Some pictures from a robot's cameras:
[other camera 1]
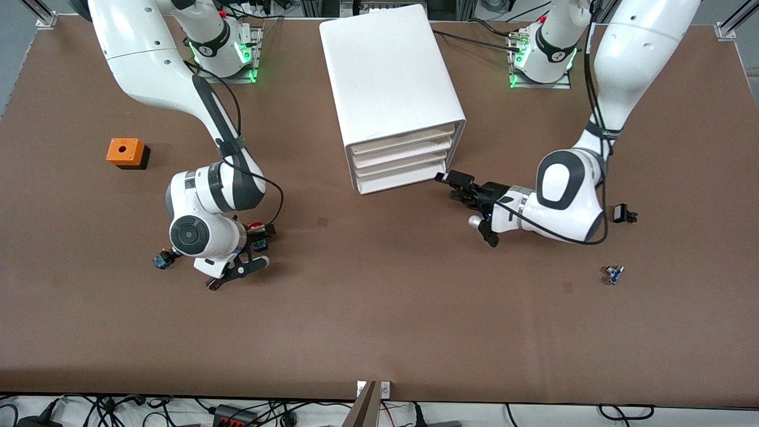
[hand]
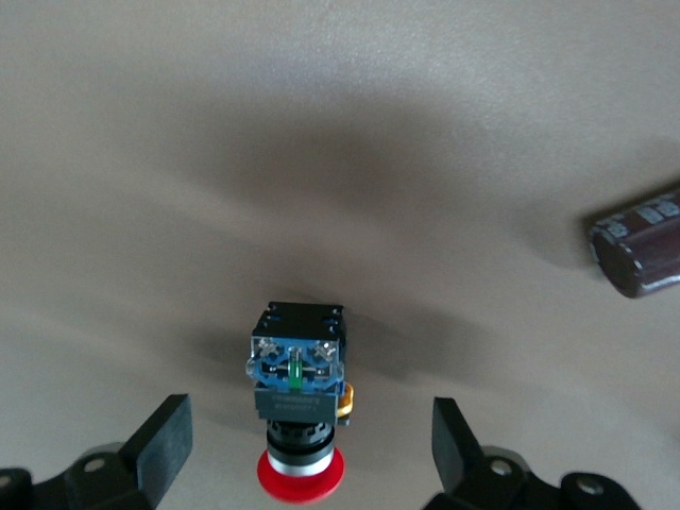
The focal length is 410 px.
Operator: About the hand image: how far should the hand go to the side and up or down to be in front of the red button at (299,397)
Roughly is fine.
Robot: 6 mm to the left, 8 mm up
